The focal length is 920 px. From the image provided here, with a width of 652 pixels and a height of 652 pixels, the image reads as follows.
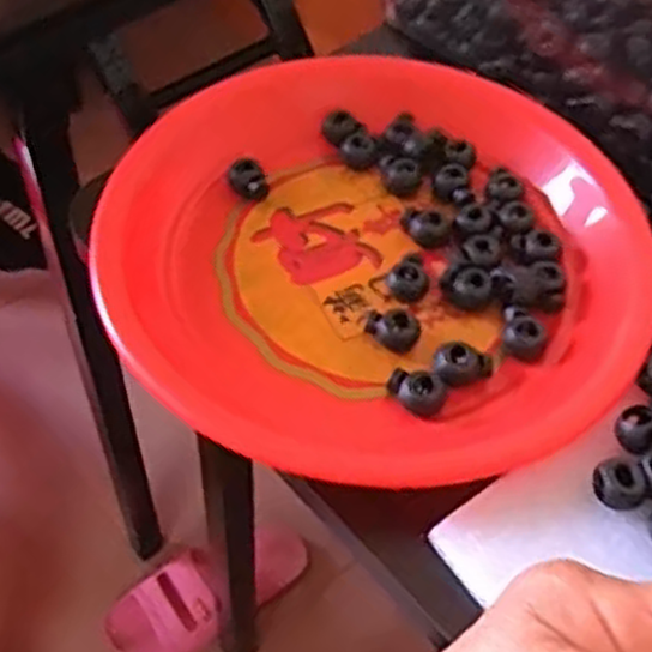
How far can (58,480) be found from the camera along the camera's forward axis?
3.517 ft

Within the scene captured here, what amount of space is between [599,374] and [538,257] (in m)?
0.07

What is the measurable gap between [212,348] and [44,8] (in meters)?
0.25

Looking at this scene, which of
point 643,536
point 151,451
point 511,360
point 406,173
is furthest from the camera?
point 151,451

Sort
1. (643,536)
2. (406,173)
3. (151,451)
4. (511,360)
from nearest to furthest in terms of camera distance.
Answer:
(643,536) < (511,360) < (406,173) < (151,451)

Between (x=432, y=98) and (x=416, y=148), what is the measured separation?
4.0 centimetres

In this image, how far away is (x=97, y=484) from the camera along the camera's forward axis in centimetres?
108.0

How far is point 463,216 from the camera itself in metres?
0.41

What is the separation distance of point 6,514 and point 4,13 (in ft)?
2.41

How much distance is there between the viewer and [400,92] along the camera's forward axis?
461 millimetres

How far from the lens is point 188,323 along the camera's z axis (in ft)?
1.25

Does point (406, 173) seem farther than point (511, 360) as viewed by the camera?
Yes

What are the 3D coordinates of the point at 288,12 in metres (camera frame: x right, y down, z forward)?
(-0.032, -0.272, 0.778)

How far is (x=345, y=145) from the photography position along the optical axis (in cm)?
44.2

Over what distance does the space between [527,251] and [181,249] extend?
15.1 cm

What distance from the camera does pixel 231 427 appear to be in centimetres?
34.2

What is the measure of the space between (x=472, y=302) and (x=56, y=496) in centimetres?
80.5

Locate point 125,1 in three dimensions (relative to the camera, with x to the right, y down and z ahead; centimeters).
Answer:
(-12.5, -20.2, 55.1)

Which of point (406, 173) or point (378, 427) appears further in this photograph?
point (406, 173)

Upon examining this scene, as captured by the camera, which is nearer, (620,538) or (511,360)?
(620,538)

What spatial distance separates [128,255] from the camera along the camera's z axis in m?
0.39

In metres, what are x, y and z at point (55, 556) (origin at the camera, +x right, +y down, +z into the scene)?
(-0.315, 0.268, 1.066)

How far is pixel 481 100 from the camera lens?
18.00 inches
